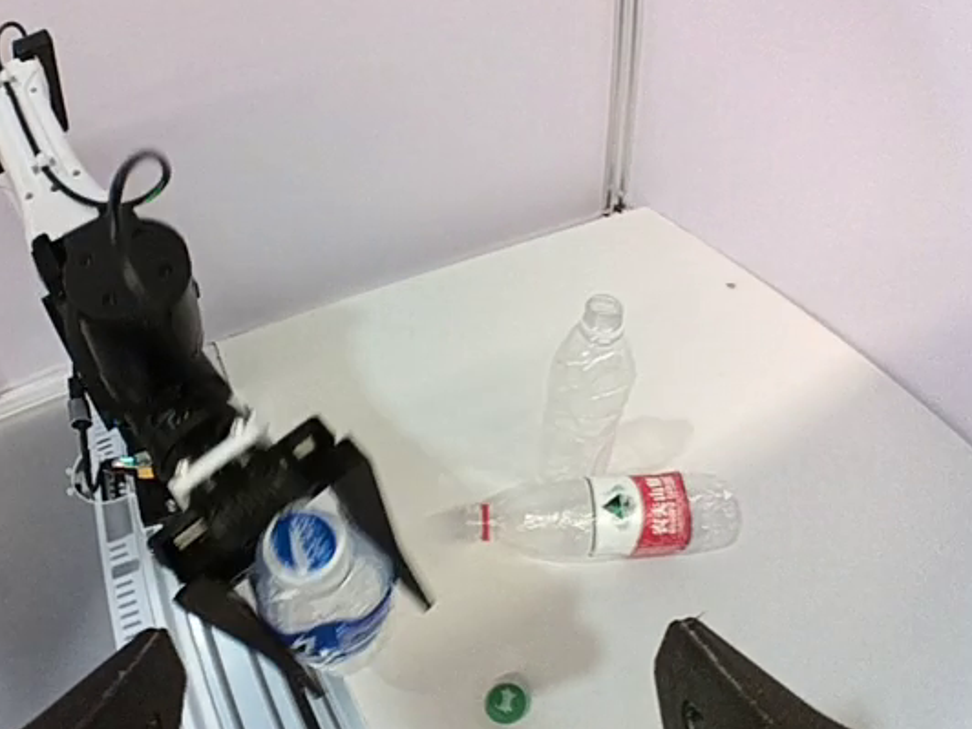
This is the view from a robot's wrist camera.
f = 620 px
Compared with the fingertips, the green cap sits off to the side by 6.9 centimetres right.
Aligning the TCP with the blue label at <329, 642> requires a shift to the left.
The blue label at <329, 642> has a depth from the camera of 24.5 centimetres.
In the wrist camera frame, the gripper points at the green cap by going down.
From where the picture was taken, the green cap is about 39.2 centimetres away.
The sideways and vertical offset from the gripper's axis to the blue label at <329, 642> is 3.6 centimetres left and 13.0 centimetres down.
